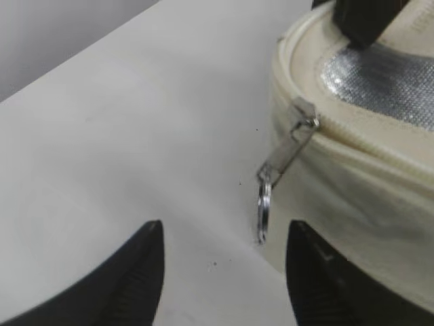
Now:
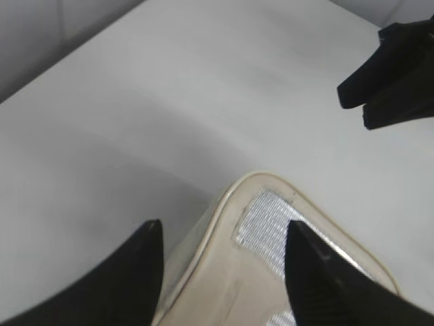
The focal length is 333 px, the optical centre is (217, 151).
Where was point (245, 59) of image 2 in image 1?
out of view
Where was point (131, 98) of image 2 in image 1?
out of view
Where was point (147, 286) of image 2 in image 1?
on the gripper
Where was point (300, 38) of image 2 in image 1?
out of view
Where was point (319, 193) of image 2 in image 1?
out of view
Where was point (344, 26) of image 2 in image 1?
out of view
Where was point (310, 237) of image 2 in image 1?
on the gripper
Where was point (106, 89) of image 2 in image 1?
out of view
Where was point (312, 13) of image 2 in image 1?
out of view
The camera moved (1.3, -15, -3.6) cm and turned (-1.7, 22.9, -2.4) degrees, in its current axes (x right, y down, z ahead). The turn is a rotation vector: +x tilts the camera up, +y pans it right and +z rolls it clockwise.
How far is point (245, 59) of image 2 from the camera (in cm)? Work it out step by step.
In image 1: out of view, so can't triangulate
Depth by eye ~ 56.0 cm
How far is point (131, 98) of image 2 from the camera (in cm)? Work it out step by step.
In image 1: out of view, so can't triangulate
Depth by eye ~ 45.2 cm
